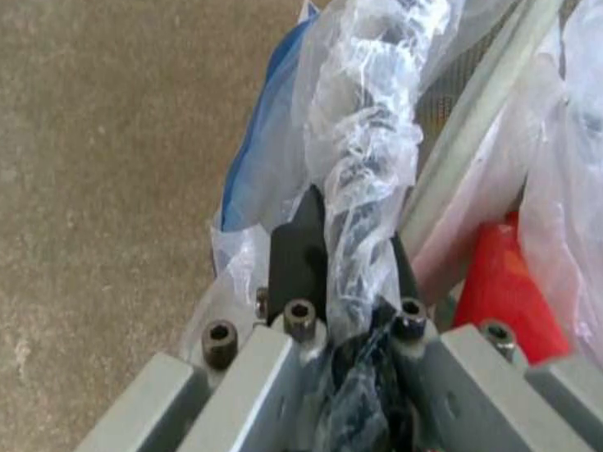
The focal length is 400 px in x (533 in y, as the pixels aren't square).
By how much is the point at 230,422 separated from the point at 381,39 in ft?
0.261

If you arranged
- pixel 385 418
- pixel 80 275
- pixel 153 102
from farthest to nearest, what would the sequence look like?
pixel 153 102, pixel 80 275, pixel 385 418

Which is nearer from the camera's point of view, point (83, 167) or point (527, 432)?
point (527, 432)

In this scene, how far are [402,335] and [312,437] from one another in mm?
29

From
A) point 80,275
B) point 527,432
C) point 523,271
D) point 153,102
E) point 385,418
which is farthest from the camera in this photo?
point 153,102

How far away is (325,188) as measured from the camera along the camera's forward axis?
109mm

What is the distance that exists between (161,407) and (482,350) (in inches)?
2.53

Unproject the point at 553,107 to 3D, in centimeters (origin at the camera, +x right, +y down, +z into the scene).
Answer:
(8.0, -2.8, 12.8)

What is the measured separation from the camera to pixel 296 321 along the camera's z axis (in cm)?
9.5

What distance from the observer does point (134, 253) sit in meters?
0.387

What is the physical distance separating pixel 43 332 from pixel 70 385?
44 mm

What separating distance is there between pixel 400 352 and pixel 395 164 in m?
0.035

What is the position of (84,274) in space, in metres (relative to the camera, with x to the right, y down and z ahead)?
(-0.204, 0.034, 0.369)

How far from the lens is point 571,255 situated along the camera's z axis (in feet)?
0.396

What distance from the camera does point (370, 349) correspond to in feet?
0.317

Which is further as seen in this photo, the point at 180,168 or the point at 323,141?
the point at 180,168

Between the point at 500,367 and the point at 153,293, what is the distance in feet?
1.171

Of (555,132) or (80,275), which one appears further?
(80,275)

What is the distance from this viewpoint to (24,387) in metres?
0.336

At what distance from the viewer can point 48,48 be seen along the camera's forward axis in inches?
15.85

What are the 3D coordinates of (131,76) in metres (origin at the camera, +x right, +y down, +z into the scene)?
(-0.183, -0.121, 0.423)

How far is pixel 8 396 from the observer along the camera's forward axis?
0.331m

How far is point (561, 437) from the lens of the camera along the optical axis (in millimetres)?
66
